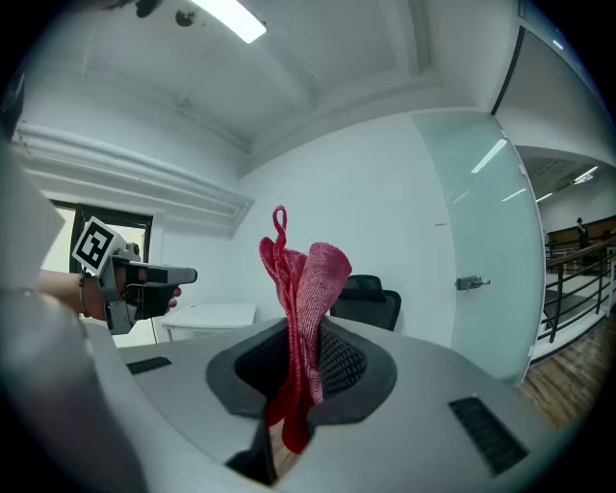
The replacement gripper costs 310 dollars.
(1) Which is further into the scene, the surface at (208, 236) or the red cloth @ (311, 279)?
Solution: surface at (208, 236)
(2) Work out how far the surface at (316, 262) is from the camera's viewpoint. I need it in feet. Just the number.
Solution: 0.3
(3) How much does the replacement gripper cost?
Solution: The replacement gripper costs 310 dollars.
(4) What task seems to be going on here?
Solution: Picking up and handling fabric
(5) How far into the scene is the surface at (272, 189), counting from the camera? I need it in feet. Just the number.
Solution: 5.4
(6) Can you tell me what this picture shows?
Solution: A red cloth item with a hanging loop is held up in front of the camera in a white-walled room with a glass door, while a hand holding a device with a black-and-white marker is visible on the left.
(7) Taking depth into account, what's the distance between the red cloth @ (311, 279) and the surface at (208, 236)? I need it in feet. Just the number.
Solution: 7.1
